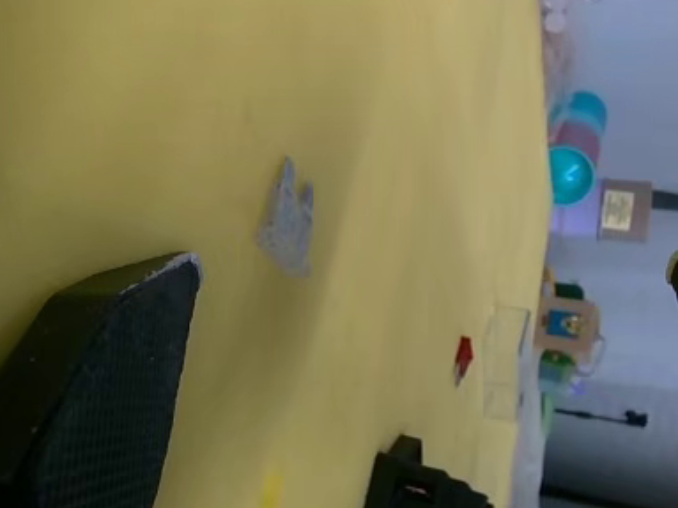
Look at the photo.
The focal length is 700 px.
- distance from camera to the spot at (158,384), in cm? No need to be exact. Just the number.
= 8
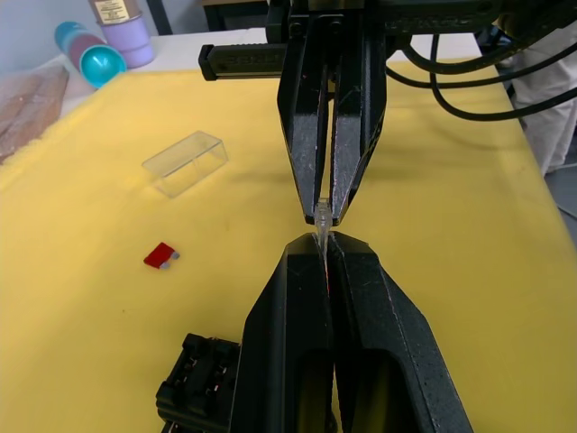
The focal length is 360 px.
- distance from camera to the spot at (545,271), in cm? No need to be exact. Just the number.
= 19
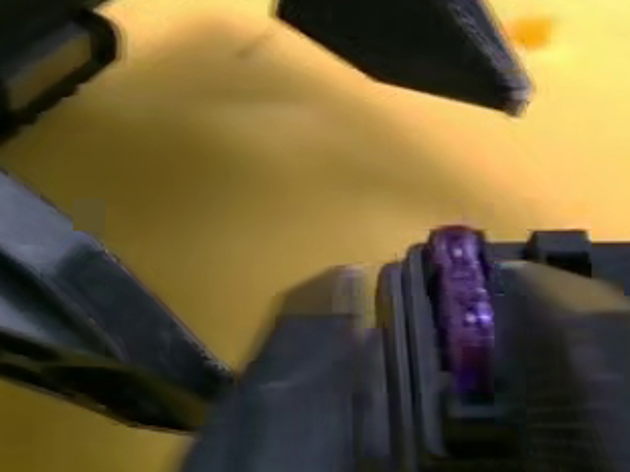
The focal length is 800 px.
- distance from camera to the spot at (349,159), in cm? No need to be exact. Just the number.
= 16
